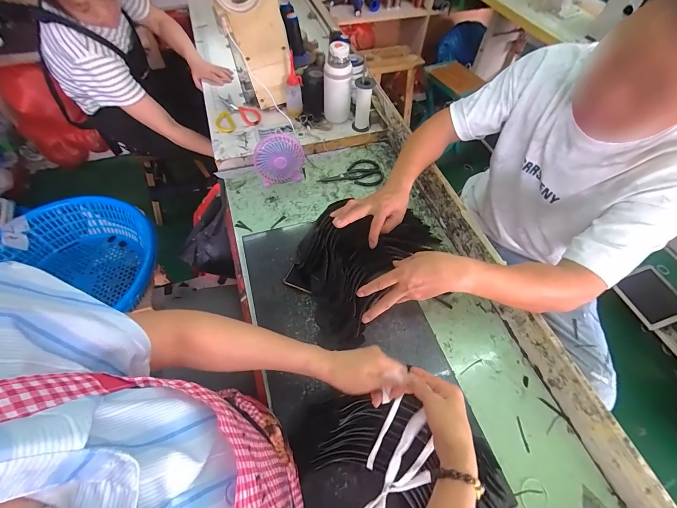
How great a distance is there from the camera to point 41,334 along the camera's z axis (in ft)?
0.713

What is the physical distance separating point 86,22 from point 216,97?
14.13 inches

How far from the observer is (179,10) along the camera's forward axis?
1.442 meters

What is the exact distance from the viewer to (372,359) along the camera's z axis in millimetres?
415

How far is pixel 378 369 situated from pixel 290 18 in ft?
3.285

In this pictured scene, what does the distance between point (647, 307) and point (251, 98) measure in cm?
188.6

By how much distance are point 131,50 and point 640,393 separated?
2.411m

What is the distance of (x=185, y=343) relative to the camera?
1.239 ft

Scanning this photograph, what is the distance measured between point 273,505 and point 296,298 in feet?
1.320

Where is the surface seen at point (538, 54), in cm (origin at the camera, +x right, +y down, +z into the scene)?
(42.4, -42.4, 64.9)

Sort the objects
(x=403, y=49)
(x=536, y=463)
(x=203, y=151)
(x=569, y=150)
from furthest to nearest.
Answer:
(x=403, y=49) → (x=203, y=151) → (x=569, y=150) → (x=536, y=463)

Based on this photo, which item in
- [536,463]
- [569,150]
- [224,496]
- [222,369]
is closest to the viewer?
[224,496]

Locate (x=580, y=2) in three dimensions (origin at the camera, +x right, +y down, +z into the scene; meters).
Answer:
(1.151, -1.196, 1.454)

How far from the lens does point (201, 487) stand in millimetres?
220

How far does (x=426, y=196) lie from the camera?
33.20 inches

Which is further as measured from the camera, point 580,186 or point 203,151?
point 203,151

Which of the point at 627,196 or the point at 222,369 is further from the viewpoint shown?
the point at 627,196

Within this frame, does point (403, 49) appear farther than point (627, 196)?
Yes

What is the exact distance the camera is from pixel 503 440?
54.8cm

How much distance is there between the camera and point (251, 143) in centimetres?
90.9

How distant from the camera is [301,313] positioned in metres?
0.637

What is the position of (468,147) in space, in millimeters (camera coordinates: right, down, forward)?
(795, -651, 1870)

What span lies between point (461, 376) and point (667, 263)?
175.5 centimetres
